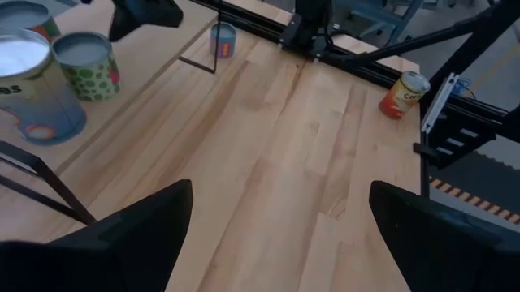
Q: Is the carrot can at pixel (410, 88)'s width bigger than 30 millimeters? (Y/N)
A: Y.
